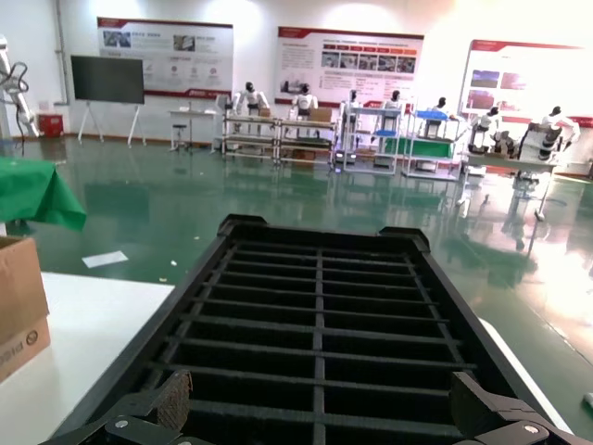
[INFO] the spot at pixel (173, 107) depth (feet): 21.8
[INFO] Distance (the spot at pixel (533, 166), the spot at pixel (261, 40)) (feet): 15.5
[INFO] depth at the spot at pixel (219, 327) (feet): 1.2
